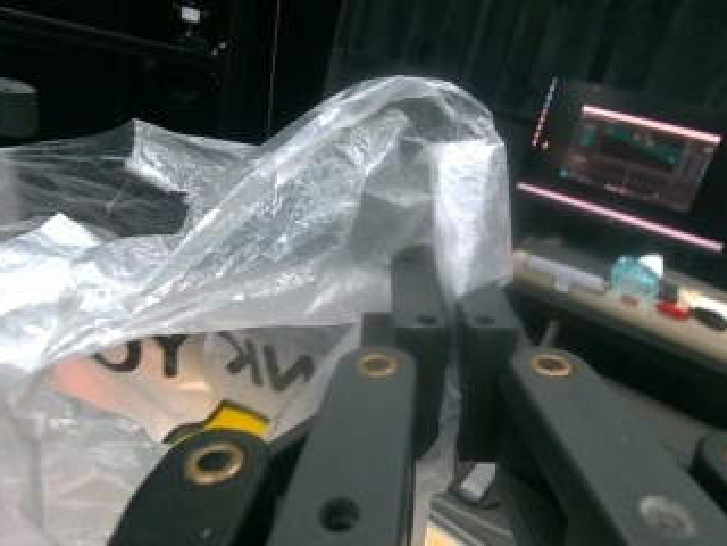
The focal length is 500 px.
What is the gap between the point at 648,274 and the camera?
1.142 m

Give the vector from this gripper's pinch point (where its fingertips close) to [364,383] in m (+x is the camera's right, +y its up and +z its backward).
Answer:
(-0.016, -0.009, 0.043)

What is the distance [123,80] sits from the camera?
4.421 feet

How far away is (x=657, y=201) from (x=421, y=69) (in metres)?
1.115

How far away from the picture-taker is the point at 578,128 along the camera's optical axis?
4.608 feet

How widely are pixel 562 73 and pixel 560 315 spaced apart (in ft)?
3.742

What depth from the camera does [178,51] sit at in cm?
137.8

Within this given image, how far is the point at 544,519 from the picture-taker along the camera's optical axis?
6.7 cm

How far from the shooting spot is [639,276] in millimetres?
1149

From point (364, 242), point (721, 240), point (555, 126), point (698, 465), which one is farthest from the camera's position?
point (555, 126)

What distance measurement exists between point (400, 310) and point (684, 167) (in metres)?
1.499

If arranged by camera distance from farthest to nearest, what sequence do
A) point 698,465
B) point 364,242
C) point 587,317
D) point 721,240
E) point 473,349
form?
point 721,240
point 587,317
point 364,242
point 473,349
point 698,465

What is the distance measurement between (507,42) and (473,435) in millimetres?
2042

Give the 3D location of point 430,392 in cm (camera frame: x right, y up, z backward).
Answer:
(1.1, -2.0, -8.2)

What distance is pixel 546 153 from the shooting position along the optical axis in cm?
146.5

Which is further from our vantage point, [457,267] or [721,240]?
[721,240]

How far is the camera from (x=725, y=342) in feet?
3.304

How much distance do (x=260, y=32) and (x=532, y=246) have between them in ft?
3.276

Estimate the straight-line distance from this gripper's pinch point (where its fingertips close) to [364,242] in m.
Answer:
0.025

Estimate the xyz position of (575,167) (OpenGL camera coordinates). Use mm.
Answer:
(630, 313, -1423)

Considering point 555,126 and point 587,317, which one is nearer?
point 587,317

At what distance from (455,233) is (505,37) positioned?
201.9cm

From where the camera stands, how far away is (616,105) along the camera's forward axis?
1342mm

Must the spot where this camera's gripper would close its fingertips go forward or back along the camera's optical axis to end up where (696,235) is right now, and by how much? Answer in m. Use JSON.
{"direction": "forward", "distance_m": 1.175}

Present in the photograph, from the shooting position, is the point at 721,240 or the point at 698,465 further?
the point at 721,240

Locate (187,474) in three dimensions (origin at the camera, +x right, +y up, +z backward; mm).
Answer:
(-20, -23, -57)

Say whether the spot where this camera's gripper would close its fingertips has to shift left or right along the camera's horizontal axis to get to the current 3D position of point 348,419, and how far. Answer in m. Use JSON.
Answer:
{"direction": "left", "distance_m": 0.018}
